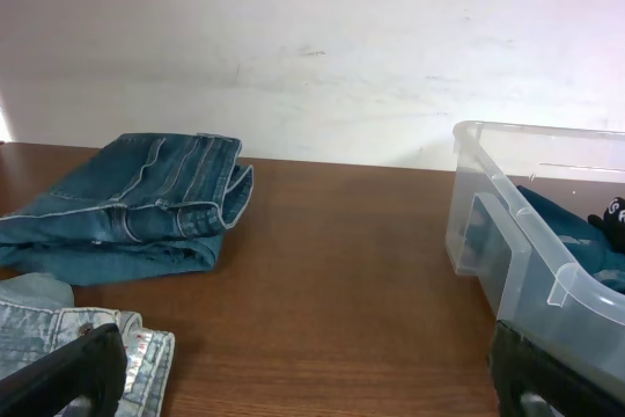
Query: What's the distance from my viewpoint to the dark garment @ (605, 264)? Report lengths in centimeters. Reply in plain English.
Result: Around 31.0 centimetres.
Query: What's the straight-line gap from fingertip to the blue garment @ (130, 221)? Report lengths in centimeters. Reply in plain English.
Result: Estimated at 30.2 centimetres.
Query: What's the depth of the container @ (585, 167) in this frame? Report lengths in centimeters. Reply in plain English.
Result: 41.2 centimetres, roughly.
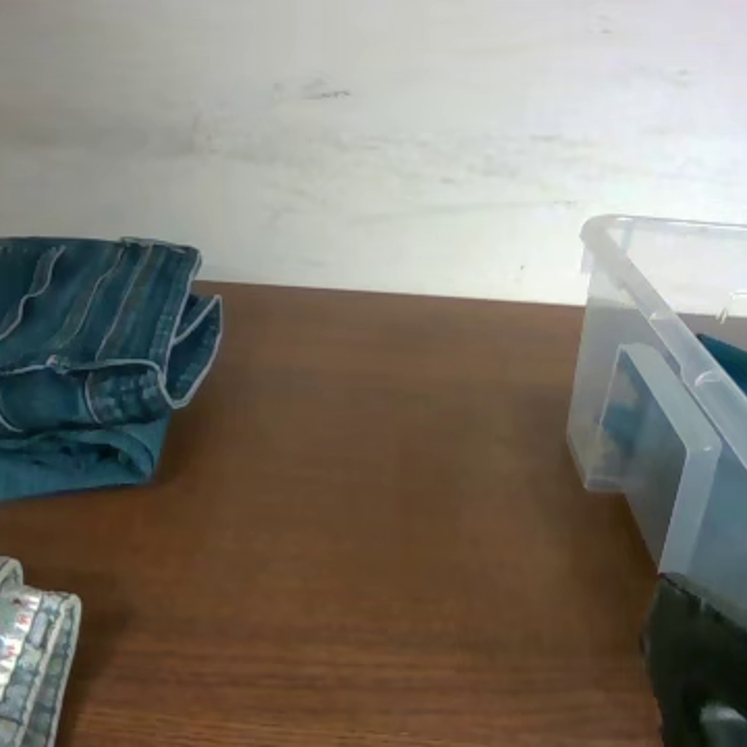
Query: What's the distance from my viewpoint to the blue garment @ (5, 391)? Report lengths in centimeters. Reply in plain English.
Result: Around 34.7 centimetres.
